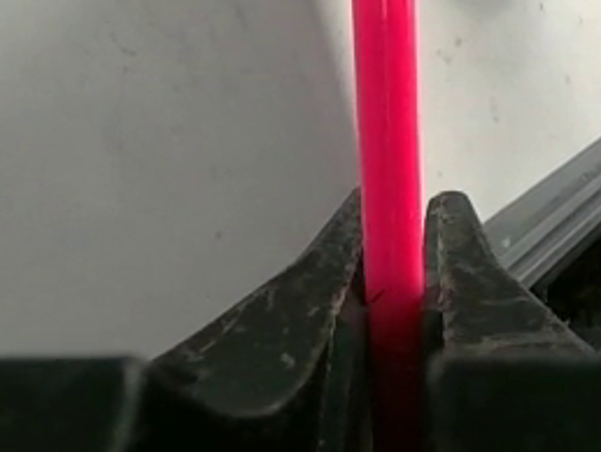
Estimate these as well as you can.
Which of these is closer to the viewer: the spot at (329,343) or the spot at (1,1)? Format: JSON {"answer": "spot at (329,343)"}
I'd like to know which is nearer the camera: the spot at (26,101) or the spot at (364,29). Format: JSON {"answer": "spot at (364,29)"}
Tell me the distance between the spot at (329,343) and the spot at (364,29). Use cm. Format: JSON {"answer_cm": 3.0}
How far does the spot at (171,22) lie from the point of view of this shot (cm)? Format: JSON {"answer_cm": 38.9}
The spot at (45,227) closer than 20 cm to the lens? Format: JSON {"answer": false}
Could you tell me how far apart the spot at (26,101) and the spot at (171,22) really are (cm)? Format: JSON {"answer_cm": 7.3}
Compute the depth of the spot at (187,168) in camera coordinates. Use cm. Format: JSON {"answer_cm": 39.4}
